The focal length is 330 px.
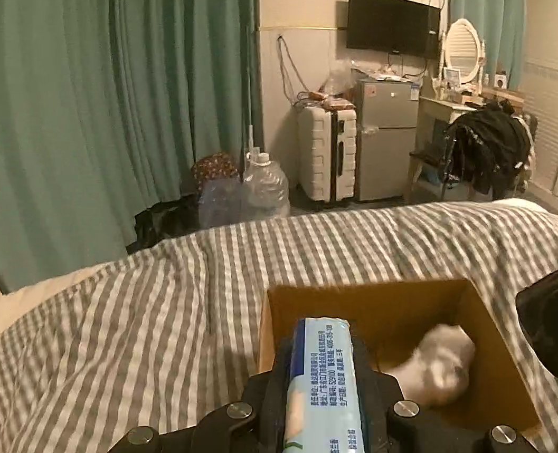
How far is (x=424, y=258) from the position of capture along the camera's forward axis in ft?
1.385

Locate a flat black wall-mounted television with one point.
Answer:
(393,24)

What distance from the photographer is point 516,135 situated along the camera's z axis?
1.156 meters

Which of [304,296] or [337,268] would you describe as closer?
[304,296]

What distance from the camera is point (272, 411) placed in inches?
3.11

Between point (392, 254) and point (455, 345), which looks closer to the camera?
point (455, 345)

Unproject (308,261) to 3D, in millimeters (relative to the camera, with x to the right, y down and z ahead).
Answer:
(41, 49, 452)

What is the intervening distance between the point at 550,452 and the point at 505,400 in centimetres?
10.9

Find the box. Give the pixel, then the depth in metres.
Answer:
[505,380], 0.213 metres

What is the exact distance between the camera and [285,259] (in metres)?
0.461

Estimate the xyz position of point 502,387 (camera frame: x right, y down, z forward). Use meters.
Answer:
(0.197, 0.142, 0.213)

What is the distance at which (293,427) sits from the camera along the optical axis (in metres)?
0.070

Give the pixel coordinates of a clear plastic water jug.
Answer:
(264, 186)

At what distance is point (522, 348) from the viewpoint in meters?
0.283

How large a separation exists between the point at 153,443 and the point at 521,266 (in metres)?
0.469

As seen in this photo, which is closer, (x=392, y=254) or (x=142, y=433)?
(x=142, y=433)

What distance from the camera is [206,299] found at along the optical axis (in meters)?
0.396

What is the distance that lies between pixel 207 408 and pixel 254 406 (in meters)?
0.237

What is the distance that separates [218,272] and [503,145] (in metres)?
1.343

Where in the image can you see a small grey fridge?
[386,136]

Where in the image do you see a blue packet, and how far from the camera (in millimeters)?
(326, 438), 66 millimeters

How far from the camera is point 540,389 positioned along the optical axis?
24.1cm

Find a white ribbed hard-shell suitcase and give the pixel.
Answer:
[326,155]
